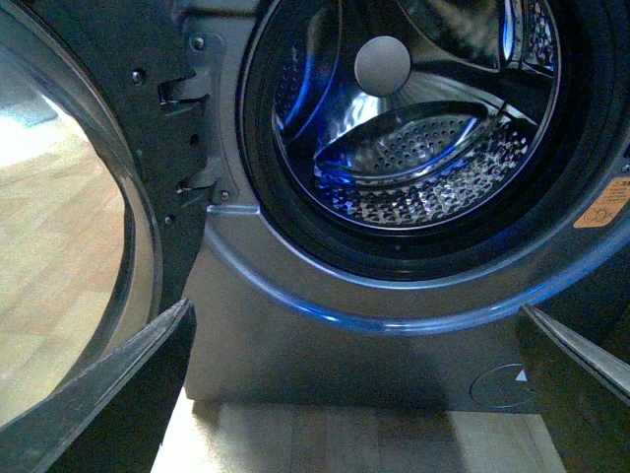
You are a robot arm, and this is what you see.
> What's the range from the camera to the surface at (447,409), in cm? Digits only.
64.5
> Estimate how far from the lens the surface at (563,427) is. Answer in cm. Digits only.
8.1
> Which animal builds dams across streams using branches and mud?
A beaver
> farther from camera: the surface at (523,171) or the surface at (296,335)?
surface at (296,335)
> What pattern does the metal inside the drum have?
The shiny metal is dotted with many small round holes.
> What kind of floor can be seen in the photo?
Pale wooden floor
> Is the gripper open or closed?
Open
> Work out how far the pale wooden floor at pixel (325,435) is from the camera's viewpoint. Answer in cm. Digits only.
63.0
